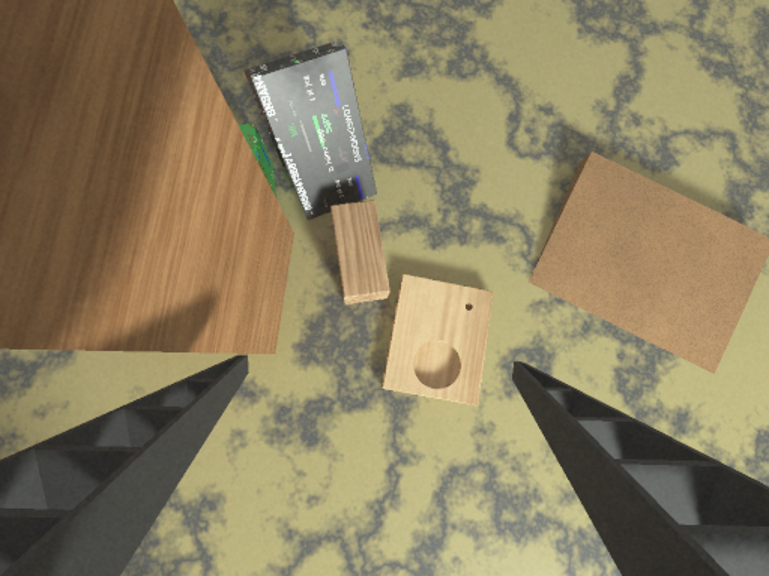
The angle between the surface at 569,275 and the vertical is 82°.
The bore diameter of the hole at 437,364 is 3.2 cm.
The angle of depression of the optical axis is 79°.
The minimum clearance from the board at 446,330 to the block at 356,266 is 0.8 cm.
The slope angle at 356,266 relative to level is 0°.
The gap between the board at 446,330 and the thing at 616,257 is 3.1 cm.
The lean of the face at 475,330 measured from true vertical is 90°.
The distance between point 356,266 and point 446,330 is 7.6 cm.
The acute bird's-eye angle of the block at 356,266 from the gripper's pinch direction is 79°.
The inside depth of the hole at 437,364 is 0.6 cm.
